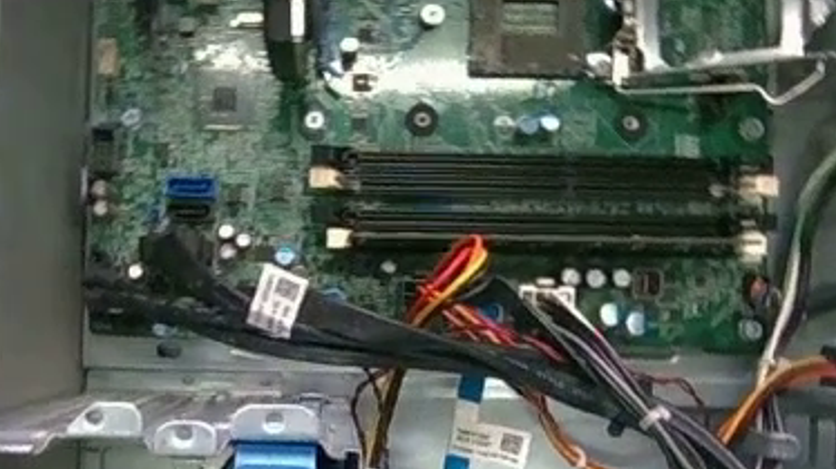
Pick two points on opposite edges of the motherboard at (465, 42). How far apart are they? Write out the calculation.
True span ≈ 23.4 cm
Edges: (96, 27), (766, 56)
Span in the image = √((766 − 96)² + (56 − 27)²) = 671 px
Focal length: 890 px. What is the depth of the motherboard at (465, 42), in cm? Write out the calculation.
Depth = focal length × true span / span in the image = 890 × 23.4 / 671 = 31.0 cm
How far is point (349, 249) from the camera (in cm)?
31.5
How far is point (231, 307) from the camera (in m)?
0.255
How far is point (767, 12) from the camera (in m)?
0.310
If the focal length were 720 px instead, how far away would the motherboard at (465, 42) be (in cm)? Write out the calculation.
Depth = focal length × true span / span in the image = 720 × 23.4 / 671 = 25.1 cm
